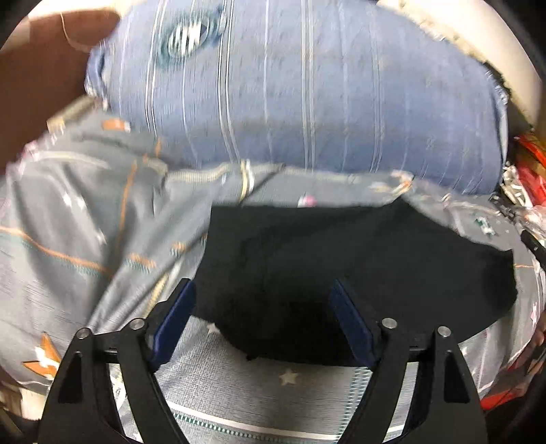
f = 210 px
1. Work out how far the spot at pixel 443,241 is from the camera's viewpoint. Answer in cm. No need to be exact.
Depth: 24 cm.
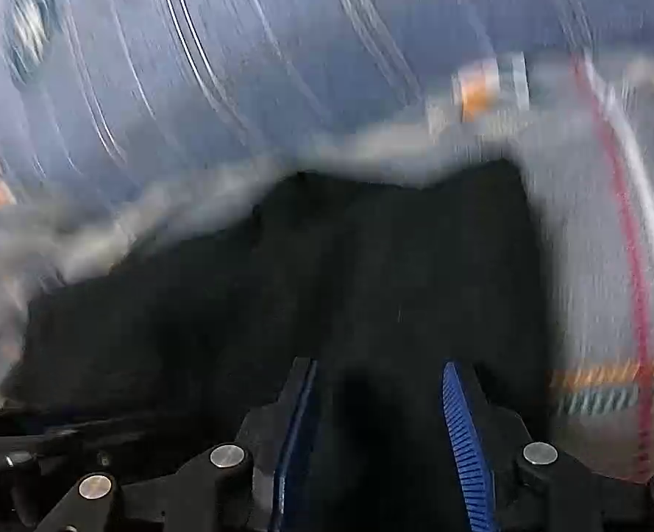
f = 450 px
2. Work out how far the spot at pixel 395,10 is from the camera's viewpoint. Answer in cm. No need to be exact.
Depth: 31 cm.
